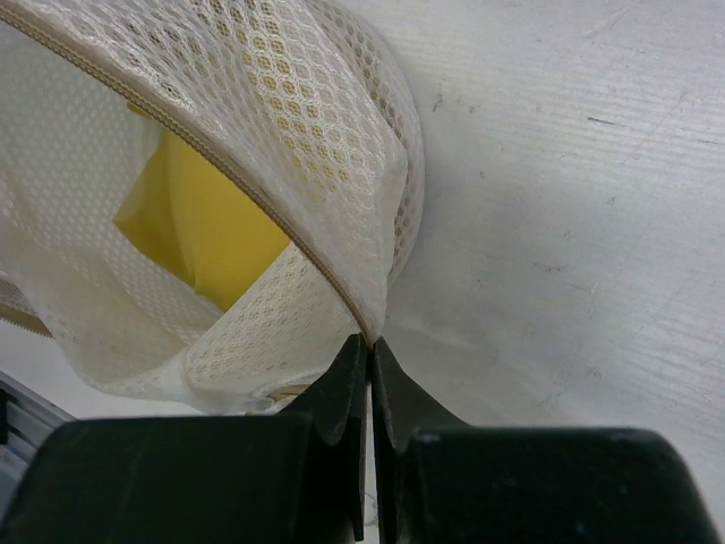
Are the camera and the spot at pixel 701,460 separated by more than 30 centimeters? No
distance from the spot at pixel 494,306 to the spot at pixel 554,142, in centimeters? A rough figure will do. About 7 centimeters
What's the range from the camera to the spot at pixel 554,142, in centimeters? A rough figure will do. About 17 centimeters
Find the distance between the spot at pixel 500,359 and the camera. I need it in centimeters. A rough figure will do. About 20 centimeters
Okay, the spot at pixel 494,306 versus the spot at pixel 674,122: which one's closer to the camera? The spot at pixel 674,122
